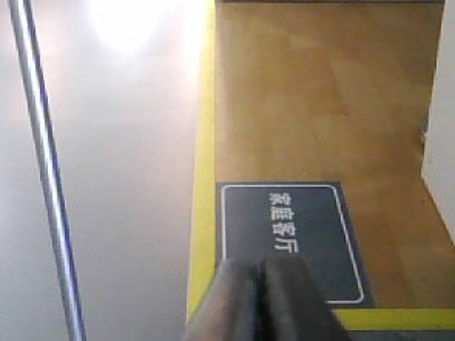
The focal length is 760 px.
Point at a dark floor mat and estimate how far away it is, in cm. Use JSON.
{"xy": [289, 239], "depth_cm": 165.1}
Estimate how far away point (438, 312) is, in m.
1.44
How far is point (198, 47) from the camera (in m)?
2.64
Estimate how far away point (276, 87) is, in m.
2.34
